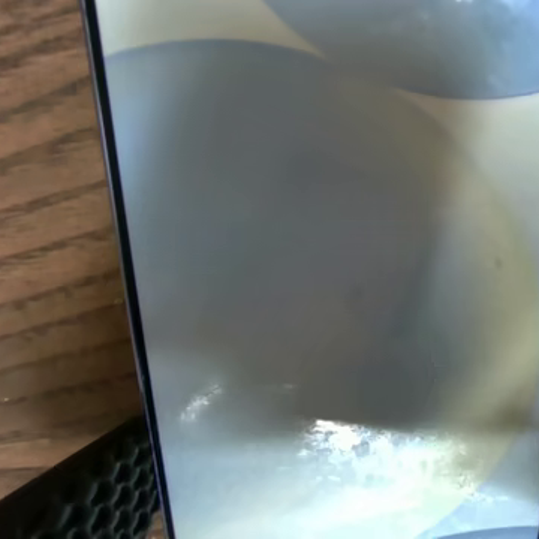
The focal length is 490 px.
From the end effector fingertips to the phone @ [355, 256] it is 0.042 m.
